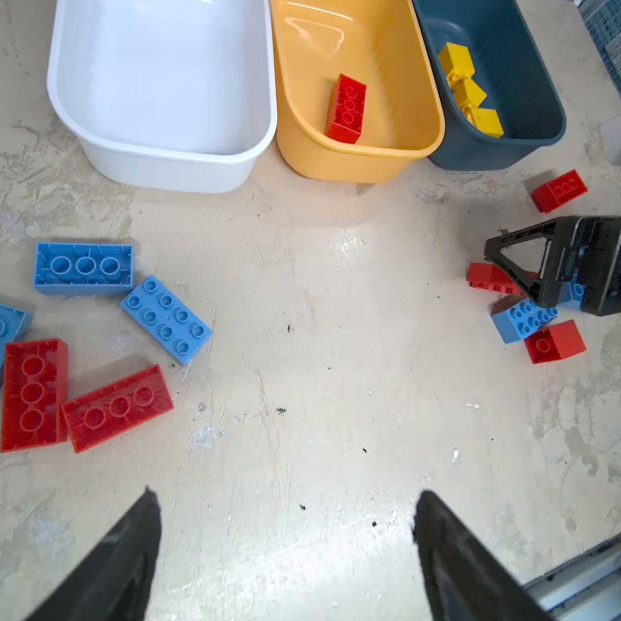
Would a leftward sideways sweep of the gripper, in the camera's view, be the direction that could clip the red lego at (115, 408)?
Yes.

Which side of the image is free of the red lego at (115, 408), right or left?
Right.

